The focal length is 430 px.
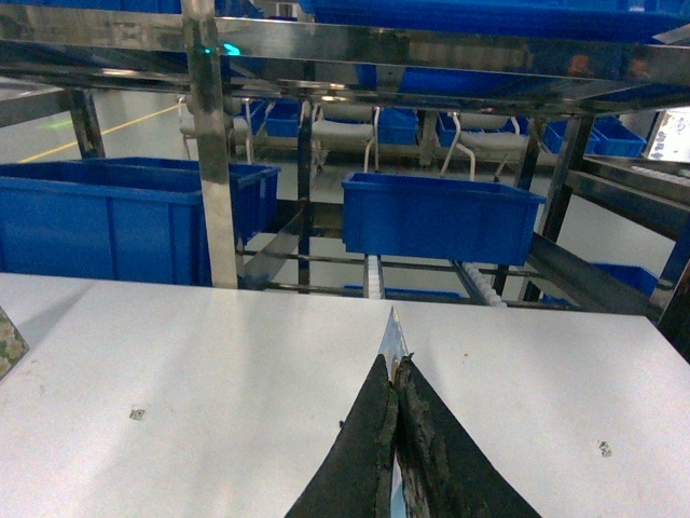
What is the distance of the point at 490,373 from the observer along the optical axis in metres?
0.504

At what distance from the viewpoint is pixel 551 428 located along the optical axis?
439 millimetres

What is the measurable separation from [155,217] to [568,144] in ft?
3.406

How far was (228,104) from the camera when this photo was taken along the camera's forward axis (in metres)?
0.533

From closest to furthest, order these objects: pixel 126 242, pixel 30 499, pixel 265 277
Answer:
1. pixel 30 499
2. pixel 126 242
3. pixel 265 277

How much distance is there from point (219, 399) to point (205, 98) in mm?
344

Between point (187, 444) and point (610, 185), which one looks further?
point (610, 185)

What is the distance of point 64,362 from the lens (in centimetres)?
48.4

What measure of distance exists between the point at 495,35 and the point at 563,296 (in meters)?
0.656

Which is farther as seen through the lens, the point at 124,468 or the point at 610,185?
the point at 610,185

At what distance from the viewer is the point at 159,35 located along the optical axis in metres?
0.482

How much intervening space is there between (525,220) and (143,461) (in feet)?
2.983

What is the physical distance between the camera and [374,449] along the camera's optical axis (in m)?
0.068

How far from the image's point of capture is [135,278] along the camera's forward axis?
705mm

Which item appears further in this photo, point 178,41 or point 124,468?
point 178,41

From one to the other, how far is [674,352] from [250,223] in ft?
2.758

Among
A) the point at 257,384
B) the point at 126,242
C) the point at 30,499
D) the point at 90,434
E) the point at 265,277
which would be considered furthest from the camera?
the point at 265,277

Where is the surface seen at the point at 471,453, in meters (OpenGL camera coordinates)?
(0.019, -0.030, -0.070)

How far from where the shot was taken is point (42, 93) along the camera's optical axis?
1.140 metres

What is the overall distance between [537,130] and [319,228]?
682 mm

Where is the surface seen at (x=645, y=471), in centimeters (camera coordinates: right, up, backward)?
(27.0, -18.6, -40.1)

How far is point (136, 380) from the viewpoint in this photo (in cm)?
46.5

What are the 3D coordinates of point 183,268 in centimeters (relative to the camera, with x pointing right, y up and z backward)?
(-27.2, 0.2, -69.4)
